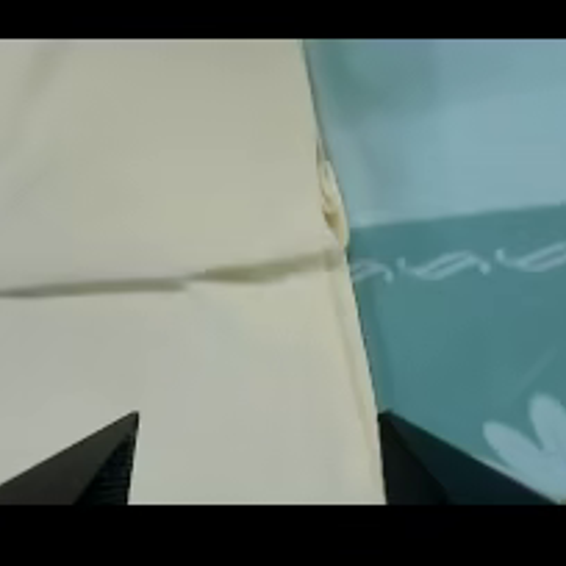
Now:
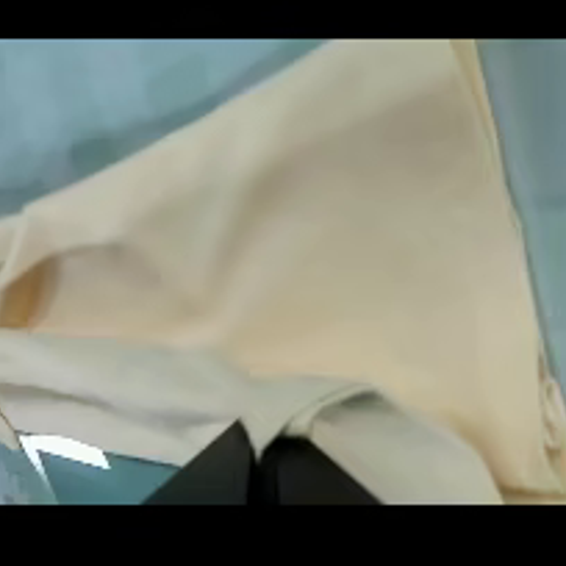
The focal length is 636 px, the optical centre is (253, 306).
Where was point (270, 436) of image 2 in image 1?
moved
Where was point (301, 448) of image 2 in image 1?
on the gripper
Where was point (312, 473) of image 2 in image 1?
on the gripper
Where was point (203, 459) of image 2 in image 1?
on the gripper
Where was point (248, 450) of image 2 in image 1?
on the gripper
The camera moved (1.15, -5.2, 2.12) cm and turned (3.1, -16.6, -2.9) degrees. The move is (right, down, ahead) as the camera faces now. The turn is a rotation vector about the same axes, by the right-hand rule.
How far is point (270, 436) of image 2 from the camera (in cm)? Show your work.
Same point in image 1: it moved, so can't triangulate
Depth by eye ≈ 17.5 cm
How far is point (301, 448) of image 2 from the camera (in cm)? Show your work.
Same point in image 1: it moves with the camera, so can't triangulate
Depth by eye ≈ 16.5 cm
